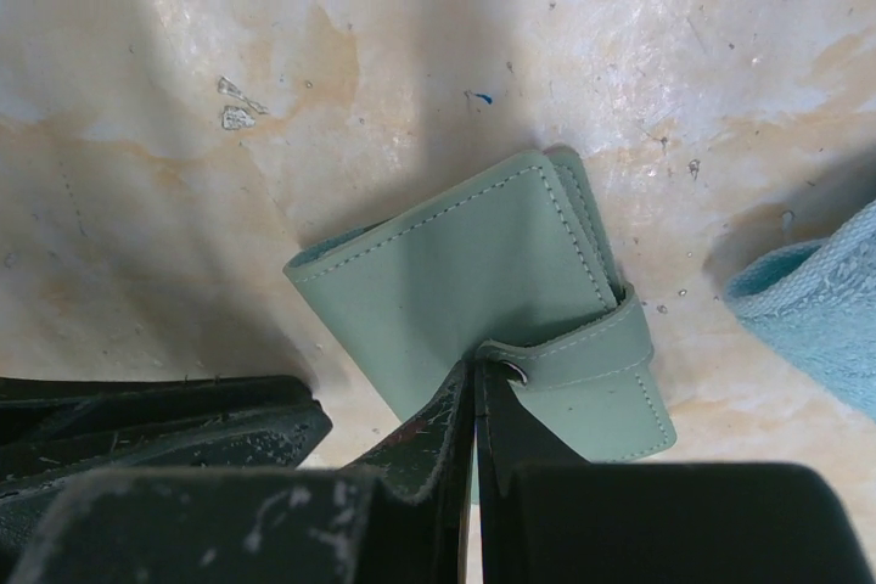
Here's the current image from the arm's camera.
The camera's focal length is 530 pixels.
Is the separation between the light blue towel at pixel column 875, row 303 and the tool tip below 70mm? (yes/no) no
